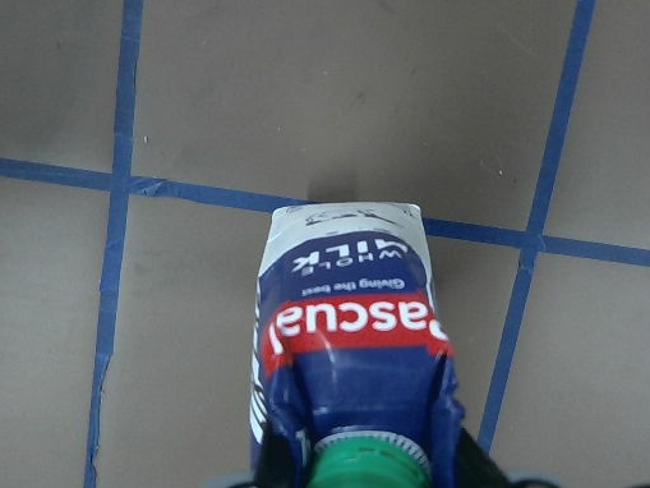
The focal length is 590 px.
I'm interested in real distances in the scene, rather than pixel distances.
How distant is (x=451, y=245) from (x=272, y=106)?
129 millimetres

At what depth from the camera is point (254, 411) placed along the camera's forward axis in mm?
187

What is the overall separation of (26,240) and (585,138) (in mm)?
318

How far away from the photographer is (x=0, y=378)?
0.347 m

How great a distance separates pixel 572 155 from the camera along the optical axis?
336 millimetres

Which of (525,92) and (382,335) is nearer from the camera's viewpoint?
(382,335)

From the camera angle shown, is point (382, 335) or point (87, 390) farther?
point (87, 390)

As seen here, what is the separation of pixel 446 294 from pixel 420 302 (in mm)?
199

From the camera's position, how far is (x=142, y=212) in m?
0.329

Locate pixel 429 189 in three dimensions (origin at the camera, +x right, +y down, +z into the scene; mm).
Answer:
(59, -31, 336)

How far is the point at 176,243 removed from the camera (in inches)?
13.16

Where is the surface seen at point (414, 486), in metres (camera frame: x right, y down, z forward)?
(0.020, 0.054, 0.134)

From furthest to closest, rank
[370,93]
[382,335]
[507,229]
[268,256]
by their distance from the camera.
[507,229]
[370,93]
[268,256]
[382,335]

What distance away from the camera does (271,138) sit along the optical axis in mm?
324

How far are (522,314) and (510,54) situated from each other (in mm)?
151

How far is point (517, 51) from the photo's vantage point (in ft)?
1.053

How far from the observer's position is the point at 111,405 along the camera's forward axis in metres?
0.355

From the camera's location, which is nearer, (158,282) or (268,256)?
(268,256)

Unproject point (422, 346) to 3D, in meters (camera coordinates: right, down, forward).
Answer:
(0.024, 0.025, 0.148)

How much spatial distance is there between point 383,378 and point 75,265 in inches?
9.62

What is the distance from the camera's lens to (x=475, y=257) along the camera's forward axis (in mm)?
347

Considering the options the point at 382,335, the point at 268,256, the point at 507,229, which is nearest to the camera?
the point at 382,335

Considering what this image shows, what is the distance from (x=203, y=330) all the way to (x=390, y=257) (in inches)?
7.90
